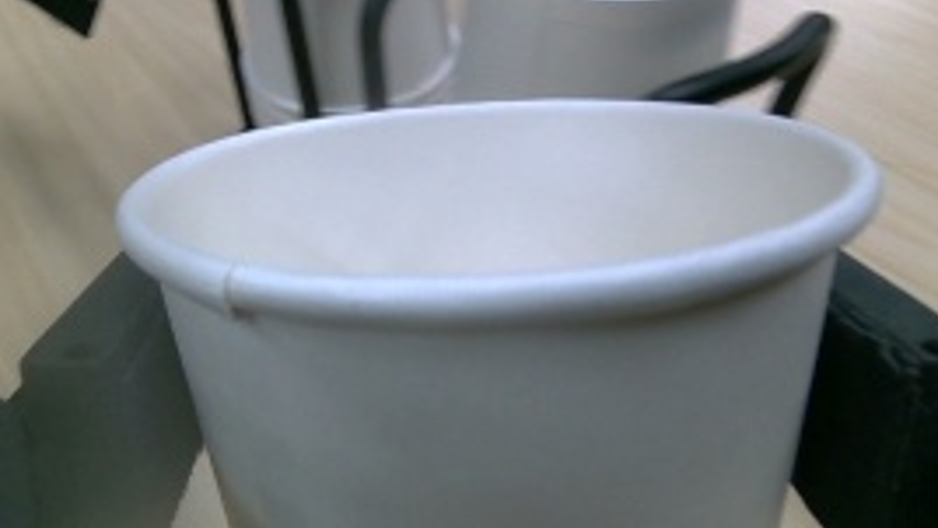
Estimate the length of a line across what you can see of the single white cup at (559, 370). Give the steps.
Physical size ~ 5.2 cm
Edges: (187, 370), (810, 370)
Size in the image = 810 - 187 = 623 px
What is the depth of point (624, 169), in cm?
9.3
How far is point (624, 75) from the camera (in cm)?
14.1
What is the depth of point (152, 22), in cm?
40.2
